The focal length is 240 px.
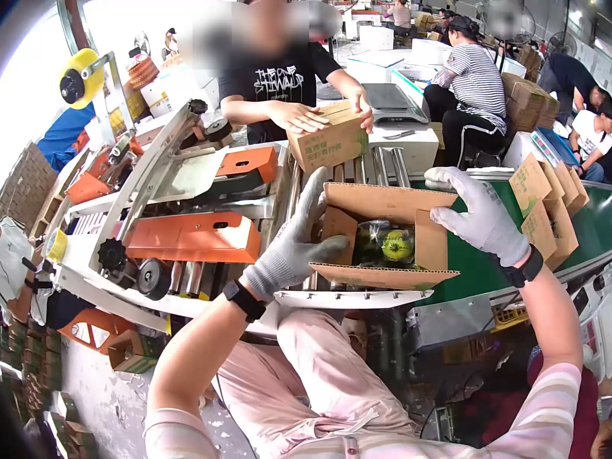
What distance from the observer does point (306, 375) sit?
1.421 ft

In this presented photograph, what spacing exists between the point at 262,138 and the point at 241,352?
765mm

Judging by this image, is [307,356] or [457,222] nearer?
[457,222]

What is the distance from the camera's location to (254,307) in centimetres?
29.0

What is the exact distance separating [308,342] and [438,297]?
339mm

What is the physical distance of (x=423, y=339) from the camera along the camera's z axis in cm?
44.9

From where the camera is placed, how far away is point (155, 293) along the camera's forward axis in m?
0.363

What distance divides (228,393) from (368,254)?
47.8 centimetres

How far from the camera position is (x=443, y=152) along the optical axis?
3.479 ft

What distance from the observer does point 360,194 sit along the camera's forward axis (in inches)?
12.01

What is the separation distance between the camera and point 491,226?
0.712 feet

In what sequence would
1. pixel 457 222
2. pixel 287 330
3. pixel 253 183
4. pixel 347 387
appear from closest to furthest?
pixel 457 222 < pixel 347 387 < pixel 287 330 < pixel 253 183

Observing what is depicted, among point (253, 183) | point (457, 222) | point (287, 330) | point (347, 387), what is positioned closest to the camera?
point (457, 222)

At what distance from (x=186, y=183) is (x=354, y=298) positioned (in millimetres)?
412

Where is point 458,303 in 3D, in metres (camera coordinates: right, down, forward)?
(0.380, 0.185, 0.477)

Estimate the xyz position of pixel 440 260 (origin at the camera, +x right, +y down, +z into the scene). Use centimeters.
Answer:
(17.7, 4.0, 27.2)

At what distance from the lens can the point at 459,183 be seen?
0.249m

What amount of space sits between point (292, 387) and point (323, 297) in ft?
1.150

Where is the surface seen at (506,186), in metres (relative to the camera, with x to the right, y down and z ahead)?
(0.763, -0.175, 0.647)

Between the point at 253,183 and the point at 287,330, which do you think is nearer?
the point at 287,330

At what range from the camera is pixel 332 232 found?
334mm

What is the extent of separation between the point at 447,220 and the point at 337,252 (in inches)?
6.09
